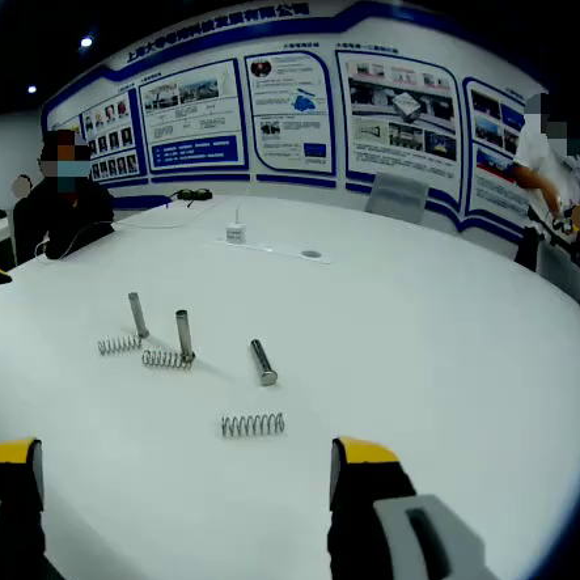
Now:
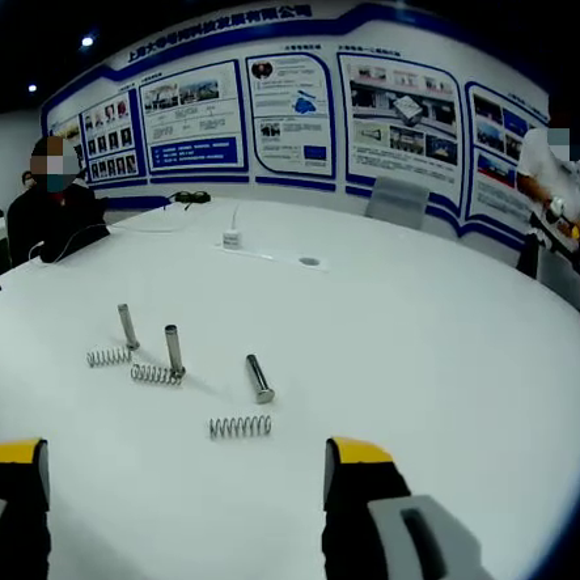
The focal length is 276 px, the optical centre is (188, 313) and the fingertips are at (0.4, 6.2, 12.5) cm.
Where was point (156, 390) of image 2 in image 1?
[166, 376]
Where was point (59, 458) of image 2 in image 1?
[60, 454]
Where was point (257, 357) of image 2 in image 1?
[261, 342]
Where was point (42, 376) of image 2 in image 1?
[52, 366]
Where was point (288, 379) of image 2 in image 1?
[290, 365]
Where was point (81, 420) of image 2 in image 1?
[92, 407]
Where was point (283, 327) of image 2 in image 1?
[286, 315]
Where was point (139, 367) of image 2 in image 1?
[150, 353]
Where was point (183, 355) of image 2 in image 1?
[193, 340]
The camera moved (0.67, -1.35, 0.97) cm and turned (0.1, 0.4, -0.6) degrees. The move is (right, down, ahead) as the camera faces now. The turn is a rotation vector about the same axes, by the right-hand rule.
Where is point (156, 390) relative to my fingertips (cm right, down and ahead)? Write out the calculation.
In image 1: (166, 376)
Lens distortion: too large to triangulate
Depth by eye ≈ 26.8 cm
Right of the camera ≈ -3.2 cm
Down from the camera ≈ 7.8 cm
From the fingertips = (right, down, depth) - fingertips = (-3.2, 7.8, 26.8) - (0.4, 6.2, 12.5) = (-3.6, 1.6, 14.3) cm
Between the fingers? no
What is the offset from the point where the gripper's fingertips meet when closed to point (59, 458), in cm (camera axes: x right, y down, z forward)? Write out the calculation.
In image 1: (60, 454)
Lens distortion: too large to triangulate
Depth by eye ≈ 20.0 cm
Right of the camera ≈ -11.4 cm
Down from the camera ≈ 12.9 cm
From the fingertips = (right, down, depth) - fingertips = (-11.4, 12.9, 20.0) - (0.4, 6.2, 12.5) = (-11.8, 6.7, 7.5) cm
Between the fingers? no
